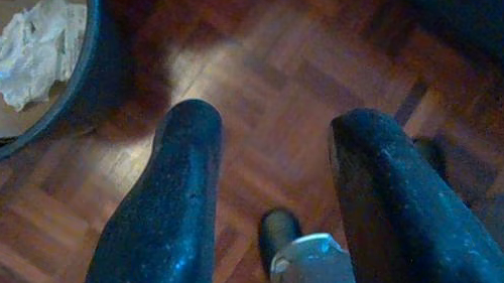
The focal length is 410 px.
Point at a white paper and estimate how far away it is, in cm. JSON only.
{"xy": [34, 53], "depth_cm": 50.8}
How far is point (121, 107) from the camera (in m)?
0.660
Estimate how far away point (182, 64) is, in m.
0.667
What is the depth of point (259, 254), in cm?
63.3
